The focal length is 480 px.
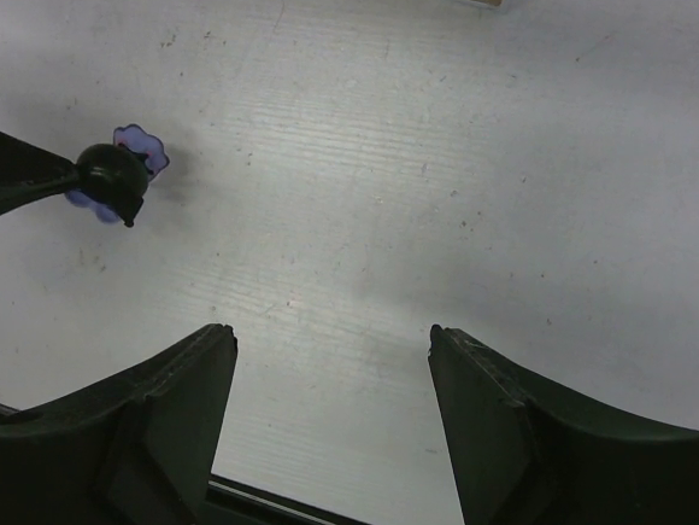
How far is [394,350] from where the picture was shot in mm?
279

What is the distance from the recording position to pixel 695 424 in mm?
258

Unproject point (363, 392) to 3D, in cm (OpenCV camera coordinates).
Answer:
(0.8, 7.7, 28.4)

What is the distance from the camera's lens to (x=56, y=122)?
11.85 inches

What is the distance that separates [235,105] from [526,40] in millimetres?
168

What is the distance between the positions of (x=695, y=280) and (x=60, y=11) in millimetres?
408

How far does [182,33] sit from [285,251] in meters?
0.15

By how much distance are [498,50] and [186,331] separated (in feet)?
0.81

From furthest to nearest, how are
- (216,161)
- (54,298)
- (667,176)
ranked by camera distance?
(54,298) → (216,161) → (667,176)

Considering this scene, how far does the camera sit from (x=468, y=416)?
0.11 meters

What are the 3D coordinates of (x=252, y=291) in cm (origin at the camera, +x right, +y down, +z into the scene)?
(-6.0, 1.8, 29.0)

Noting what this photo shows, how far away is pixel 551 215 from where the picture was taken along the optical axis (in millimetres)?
260

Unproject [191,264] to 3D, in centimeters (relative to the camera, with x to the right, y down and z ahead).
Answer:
(-10.0, 0.2, 29.5)

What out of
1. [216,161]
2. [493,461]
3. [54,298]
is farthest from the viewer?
[54,298]

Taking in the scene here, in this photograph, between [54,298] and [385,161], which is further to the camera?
[54,298]

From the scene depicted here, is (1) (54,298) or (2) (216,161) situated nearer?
(2) (216,161)

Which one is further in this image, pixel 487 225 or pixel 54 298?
pixel 54 298

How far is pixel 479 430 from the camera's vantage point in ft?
0.33

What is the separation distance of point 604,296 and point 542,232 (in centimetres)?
4.7

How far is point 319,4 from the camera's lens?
0.27 metres

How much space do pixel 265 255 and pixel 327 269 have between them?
39 millimetres

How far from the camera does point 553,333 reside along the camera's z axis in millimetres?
265

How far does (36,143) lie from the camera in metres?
0.30
